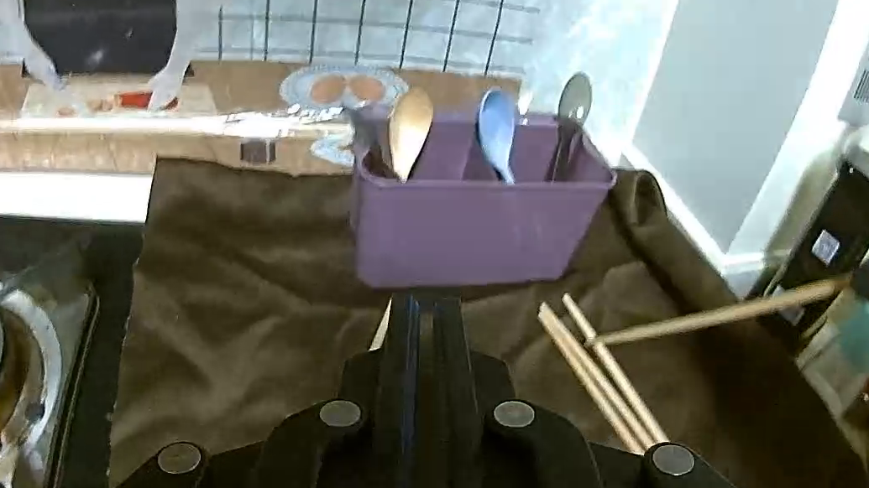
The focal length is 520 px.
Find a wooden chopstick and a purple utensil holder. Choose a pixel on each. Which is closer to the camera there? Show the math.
Wooden chopstick: pixel (646, 420), depth ≈ 30.4 cm
Purple utensil holder: pixel (450, 227), depth ≈ 35.9 cm
Comparison: 30.4 < 35.9
Answer: wooden chopstick
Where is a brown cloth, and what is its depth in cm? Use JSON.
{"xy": [249, 310], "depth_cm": 33.2}
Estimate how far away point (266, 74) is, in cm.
44.0
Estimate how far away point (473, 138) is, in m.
0.40
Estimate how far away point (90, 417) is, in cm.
24.4
